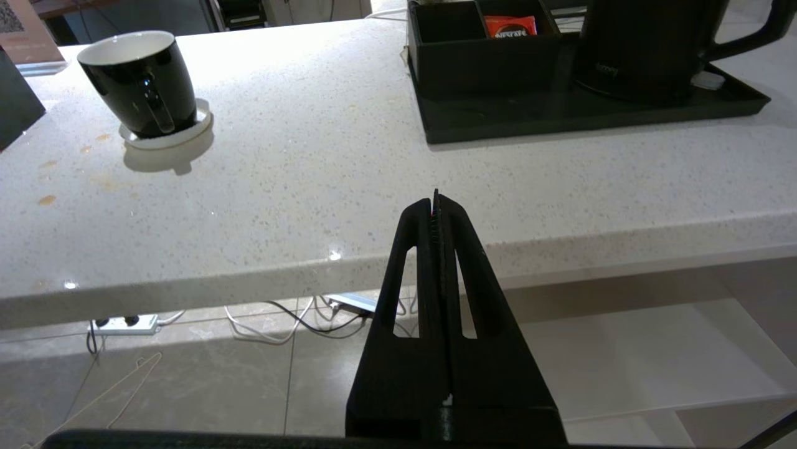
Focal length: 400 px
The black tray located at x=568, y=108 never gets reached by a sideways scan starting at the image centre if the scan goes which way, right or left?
left

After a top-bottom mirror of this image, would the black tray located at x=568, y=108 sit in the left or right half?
right

